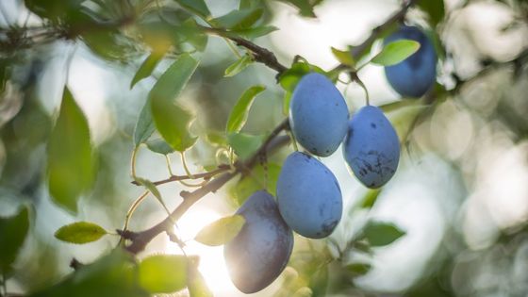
Query: So how far away from us is the plum at pixel (258,244) in this picture?
A) 54.5 centimeters B) 14.6 centimeters C) 28.2 centimeters D) 105.2 centimeters
Result: A) 54.5 centimeters
Query: What depth does the camera see the tree branch at pixel (208,189) at?
A) 26.1 centimeters B) 122.9 centimeters C) 12.0 centimeters D) 56.6 centimeters
Result: D) 56.6 centimeters
Query: Measure how far the green leaf at pixel (70,155) and the tree branch at pixel (208,189) are from each other.
A) 16.8 centimeters B) 9.1 centimeters
Result: B) 9.1 centimeters
Query: The green leaf at pixel (70,155) is less than 120 centimeters from camera, true?
A) No B) Yes
Result: B) Yes
Query: depth of the spot at pixel (76,173)
A) 49.2 centimeters B) 164.2 centimeters C) 89.8 centimeters
Result: A) 49.2 centimeters
Query: Need depth of the blue plum at pixel (308,196) from the camera.
A) 103.5 centimeters B) 53.9 centimeters
Result: B) 53.9 centimeters
Query: Tell me the distance between the camera and the spot at pixel (324,215).
A) 54.1 centimeters B) 25.4 centimeters
Result: A) 54.1 centimeters
